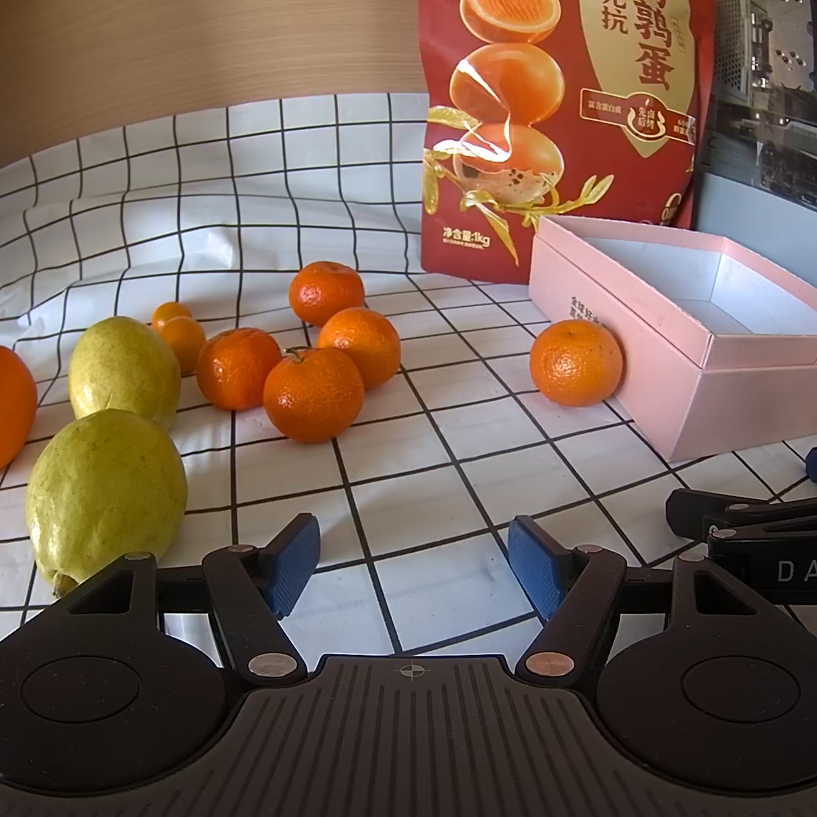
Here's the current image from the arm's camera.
Input: Judging by the image, how wide do you think the mandarin at pixel (x=313, y=398) is? Tell me briefly.
Output: Around 0.044 metres across.
Input: Work out how far the mandarin at pixel (x=313, y=398) is from the pear at pixel (x=107, y=486). Tell me briefly.
Output: I get 0.096 metres.
Input: Okay, the tall red snack bag at pixel (x=564, y=106) versus the pink box at pixel (x=739, y=356): which one's closer to the camera? Tell me briefly.
Output: Should be the pink box.
